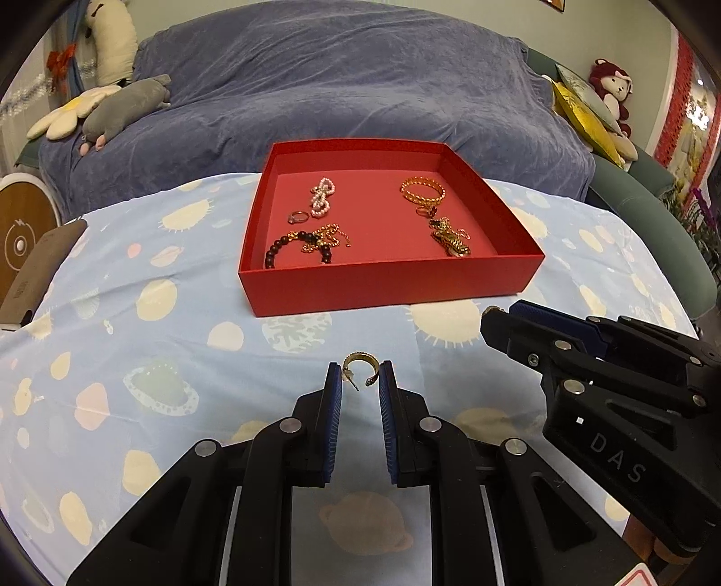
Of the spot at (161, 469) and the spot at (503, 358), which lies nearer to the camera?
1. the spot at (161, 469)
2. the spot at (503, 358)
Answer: 1
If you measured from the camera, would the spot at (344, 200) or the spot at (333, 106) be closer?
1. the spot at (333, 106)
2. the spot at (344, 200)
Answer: 2
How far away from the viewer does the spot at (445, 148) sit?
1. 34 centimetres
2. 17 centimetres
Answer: 1
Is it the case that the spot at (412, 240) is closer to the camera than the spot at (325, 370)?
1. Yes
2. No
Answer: 2
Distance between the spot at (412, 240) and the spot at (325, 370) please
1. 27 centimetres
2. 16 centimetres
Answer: 2
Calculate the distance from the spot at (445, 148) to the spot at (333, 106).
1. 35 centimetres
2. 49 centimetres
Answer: 2
